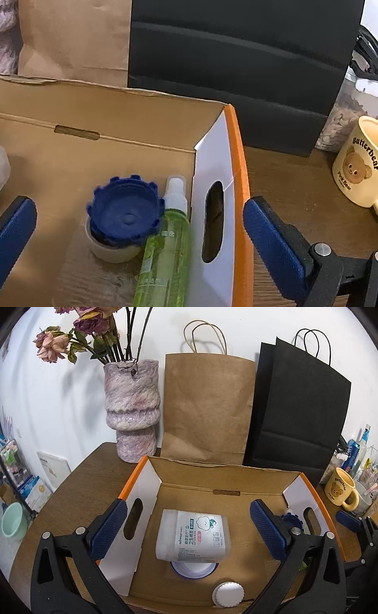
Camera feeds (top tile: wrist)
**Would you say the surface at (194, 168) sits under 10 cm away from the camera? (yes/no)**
no

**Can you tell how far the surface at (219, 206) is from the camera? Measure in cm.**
Its depth is about 17.8 cm.

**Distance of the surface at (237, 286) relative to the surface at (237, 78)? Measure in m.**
The distance is about 0.210 m.

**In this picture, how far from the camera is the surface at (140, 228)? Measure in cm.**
Its depth is about 15.9 cm.

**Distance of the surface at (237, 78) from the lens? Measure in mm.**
The surface at (237, 78) sits about 261 mm away.

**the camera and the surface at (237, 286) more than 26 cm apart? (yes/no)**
no

